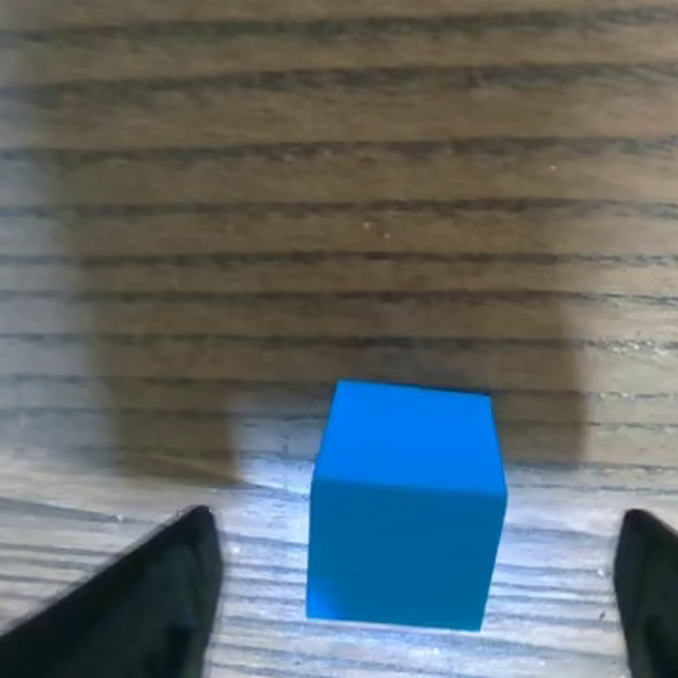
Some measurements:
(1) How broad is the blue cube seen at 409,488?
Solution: 1.0 in or so.
